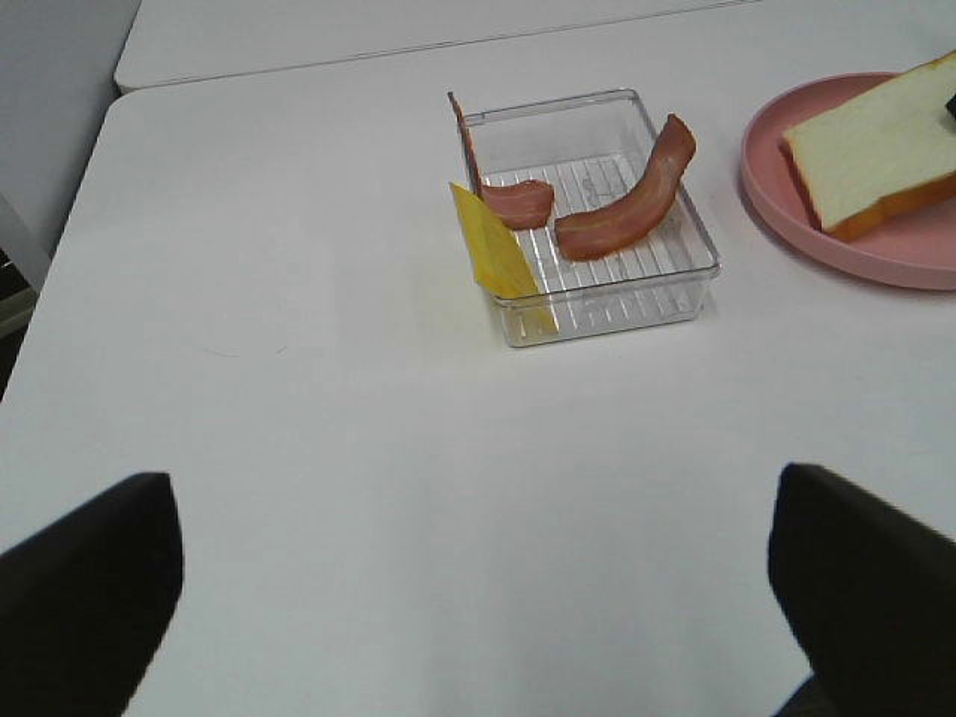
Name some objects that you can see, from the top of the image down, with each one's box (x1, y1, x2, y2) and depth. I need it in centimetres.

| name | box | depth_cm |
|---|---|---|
| bread slice | [783, 51, 956, 240] | 48.0 |
| pink plate | [741, 73, 956, 290] | 47.3 |
| clear plastic basket | [465, 90, 720, 347] | 56.8 |
| brown sausage | [554, 114, 696, 260] | 49.8 |

